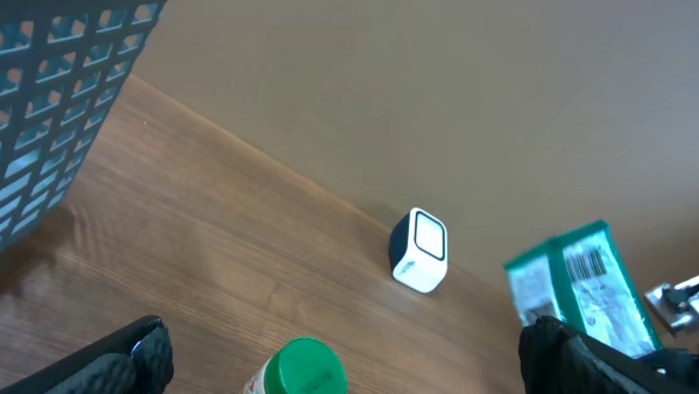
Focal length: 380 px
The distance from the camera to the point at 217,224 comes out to 0.482 metres.
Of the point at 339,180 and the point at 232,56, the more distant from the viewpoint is the point at 339,180.
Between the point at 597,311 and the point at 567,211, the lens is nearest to the point at 597,311.
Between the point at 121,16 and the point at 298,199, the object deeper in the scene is the point at 298,199.
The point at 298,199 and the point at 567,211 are 0.521 metres apart.
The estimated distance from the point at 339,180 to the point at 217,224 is 0.280 metres.
